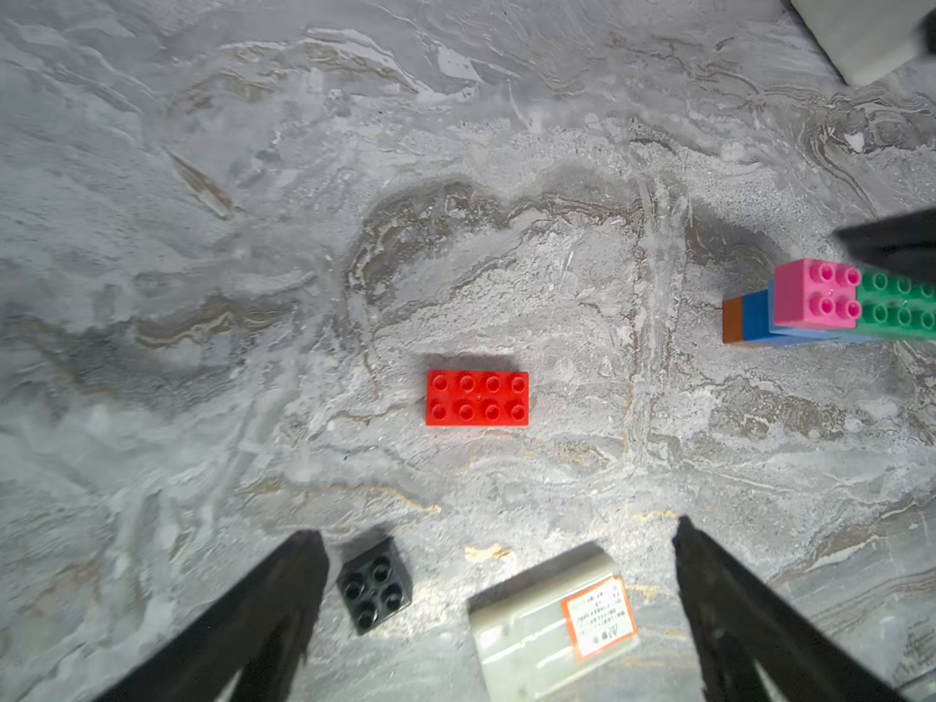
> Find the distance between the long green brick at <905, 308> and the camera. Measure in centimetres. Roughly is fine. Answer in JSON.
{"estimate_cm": 21}
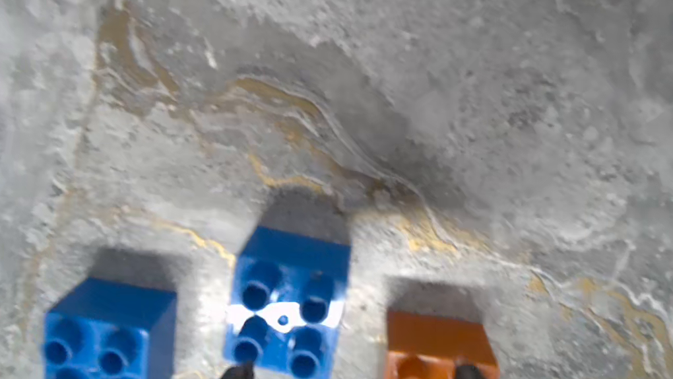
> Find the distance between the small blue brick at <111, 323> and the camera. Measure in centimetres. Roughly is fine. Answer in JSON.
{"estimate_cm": 13}
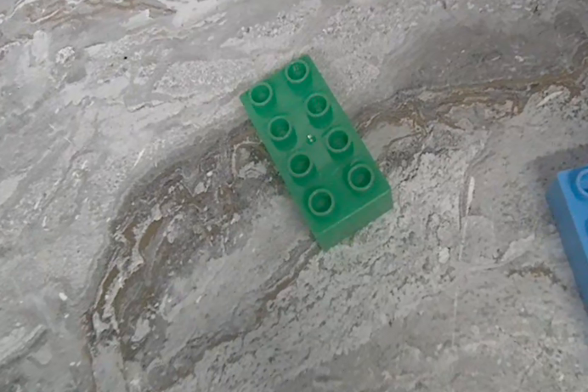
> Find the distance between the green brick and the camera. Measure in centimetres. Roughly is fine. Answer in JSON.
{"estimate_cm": 21}
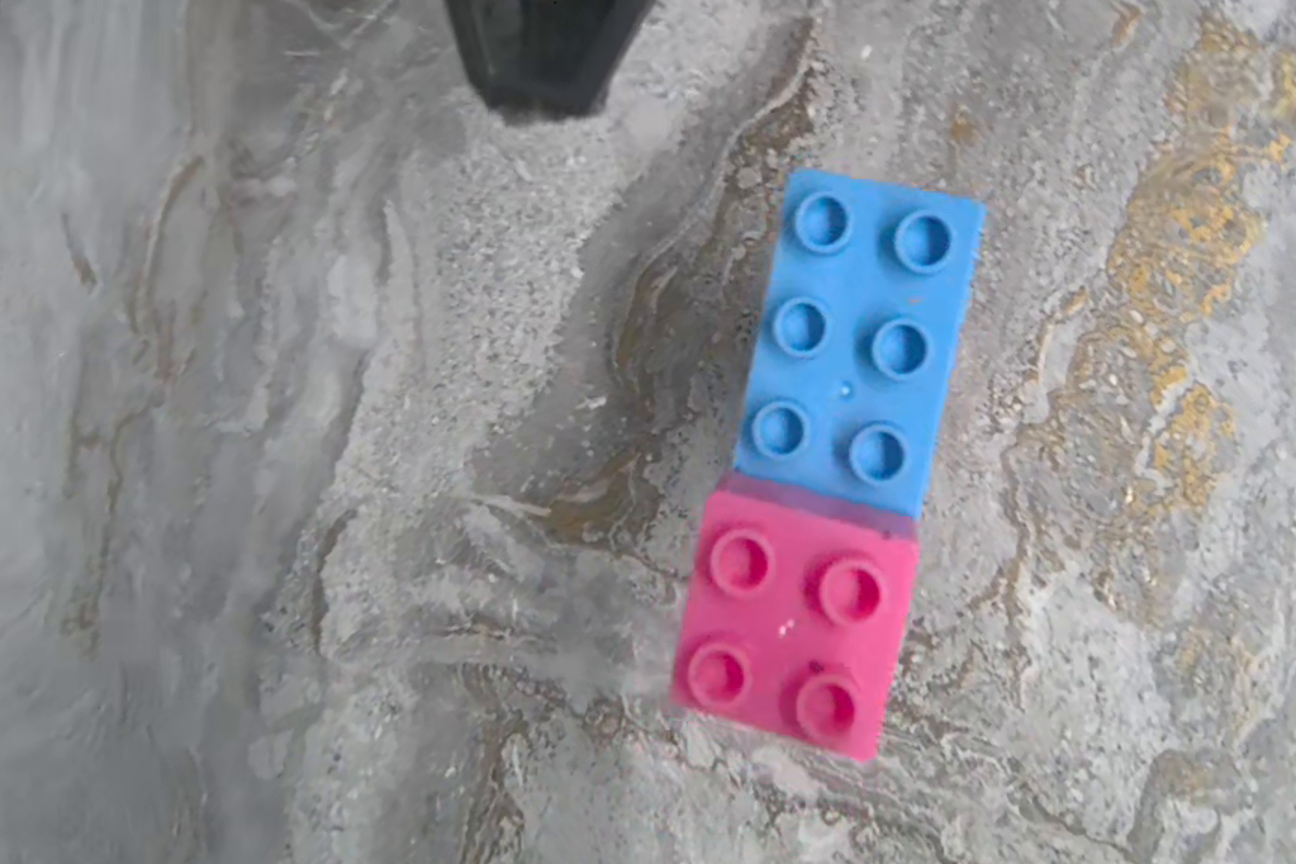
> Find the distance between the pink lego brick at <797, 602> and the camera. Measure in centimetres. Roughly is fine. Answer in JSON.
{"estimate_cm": 14}
